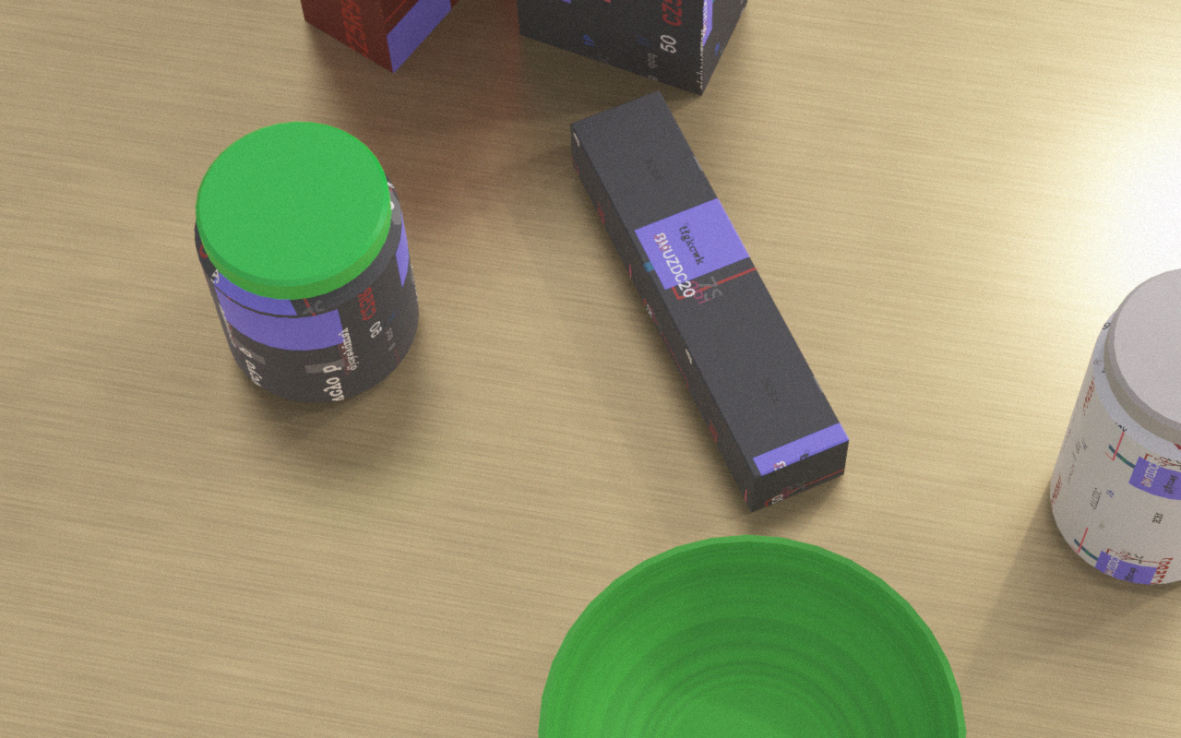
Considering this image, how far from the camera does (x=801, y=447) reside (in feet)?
3.375

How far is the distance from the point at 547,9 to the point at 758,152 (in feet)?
0.402

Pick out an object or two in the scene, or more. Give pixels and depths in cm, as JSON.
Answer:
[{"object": "jar", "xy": [306, 261], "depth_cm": 99.7}]

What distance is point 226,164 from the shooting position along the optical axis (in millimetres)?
1021

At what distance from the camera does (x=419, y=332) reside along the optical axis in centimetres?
110.2

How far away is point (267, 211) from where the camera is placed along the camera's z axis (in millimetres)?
1009

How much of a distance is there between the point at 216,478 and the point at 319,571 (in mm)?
67

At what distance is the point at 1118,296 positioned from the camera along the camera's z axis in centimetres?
110.0

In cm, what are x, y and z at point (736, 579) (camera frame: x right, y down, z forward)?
(6.1, 8.9, 100.7)

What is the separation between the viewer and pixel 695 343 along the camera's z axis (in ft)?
3.457

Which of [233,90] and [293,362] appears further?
[233,90]

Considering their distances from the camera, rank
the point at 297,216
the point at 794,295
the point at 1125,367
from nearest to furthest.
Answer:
the point at 1125,367 < the point at 297,216 < the point at 794,295

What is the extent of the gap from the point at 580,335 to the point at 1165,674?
29.9cm

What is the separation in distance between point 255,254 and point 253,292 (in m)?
0.017

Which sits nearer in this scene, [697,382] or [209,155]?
[697,382]

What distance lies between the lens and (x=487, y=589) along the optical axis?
3.416 feet

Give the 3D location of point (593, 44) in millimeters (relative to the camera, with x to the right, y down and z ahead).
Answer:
(2, -157, 1158)

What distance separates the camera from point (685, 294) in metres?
1.065
